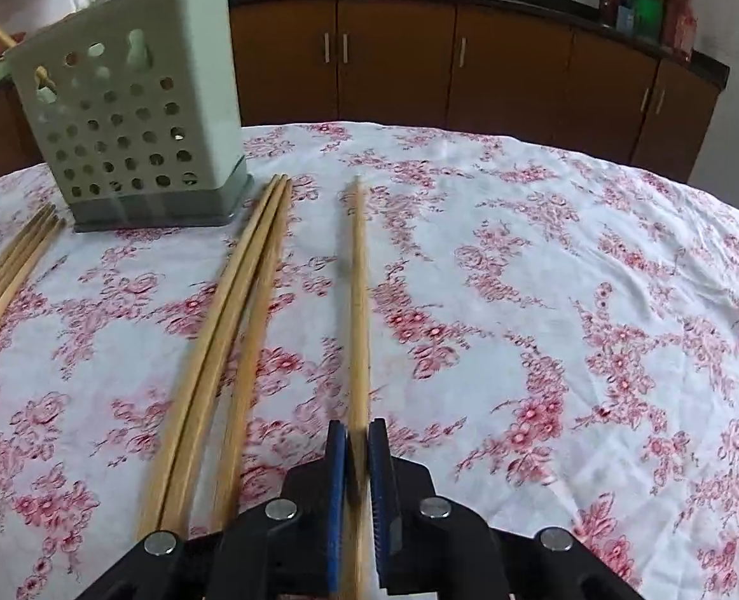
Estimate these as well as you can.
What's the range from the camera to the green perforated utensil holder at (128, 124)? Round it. around 16 cm
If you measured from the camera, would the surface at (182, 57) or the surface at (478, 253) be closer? the surface at (182, 57)
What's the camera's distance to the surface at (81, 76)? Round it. around 14 cm
